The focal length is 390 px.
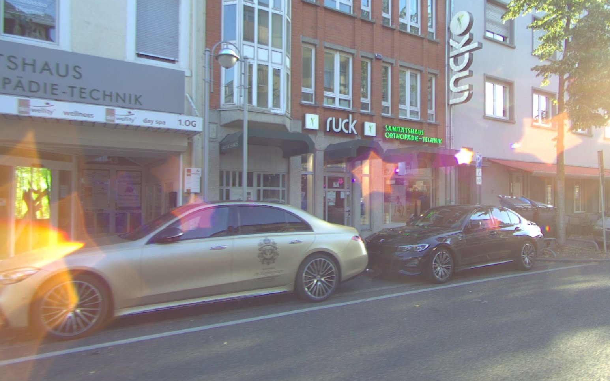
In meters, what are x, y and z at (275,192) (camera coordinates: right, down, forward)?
(-0.86, 0.06, 11.48)

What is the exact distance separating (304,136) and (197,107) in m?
2.71

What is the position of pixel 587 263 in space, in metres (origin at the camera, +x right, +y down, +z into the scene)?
(6.68, 1.65, 9.18)

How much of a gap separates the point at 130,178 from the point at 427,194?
10595 mm

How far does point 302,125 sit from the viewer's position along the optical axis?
35.7ft

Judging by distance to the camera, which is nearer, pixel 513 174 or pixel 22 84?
pixel 22 84

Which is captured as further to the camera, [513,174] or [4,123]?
[513,174]

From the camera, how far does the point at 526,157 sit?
16835 millimetres

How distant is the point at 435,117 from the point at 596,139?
12.4 metres

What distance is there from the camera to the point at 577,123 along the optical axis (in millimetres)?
10245

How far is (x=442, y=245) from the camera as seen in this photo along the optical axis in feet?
23.6

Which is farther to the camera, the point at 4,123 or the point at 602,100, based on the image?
the point at 602,100

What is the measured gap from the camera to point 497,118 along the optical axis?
15854 millimetres

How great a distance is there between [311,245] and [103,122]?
5.21 metres

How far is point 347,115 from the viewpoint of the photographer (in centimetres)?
1156

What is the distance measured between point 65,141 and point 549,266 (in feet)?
35.1

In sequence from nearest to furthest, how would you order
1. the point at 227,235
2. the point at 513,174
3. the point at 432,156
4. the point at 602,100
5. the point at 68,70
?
the point at 227,235
the point at 68,70
the point at 602,100
the point at 432,156
the point at 513,174

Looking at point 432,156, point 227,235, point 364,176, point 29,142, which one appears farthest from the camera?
point 432,156

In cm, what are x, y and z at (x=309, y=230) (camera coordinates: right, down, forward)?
(6, 59, 590)

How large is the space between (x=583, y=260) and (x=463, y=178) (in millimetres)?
5968

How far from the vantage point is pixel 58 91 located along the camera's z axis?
7.03m

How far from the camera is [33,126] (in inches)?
293

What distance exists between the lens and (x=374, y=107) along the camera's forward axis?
12.4 metres
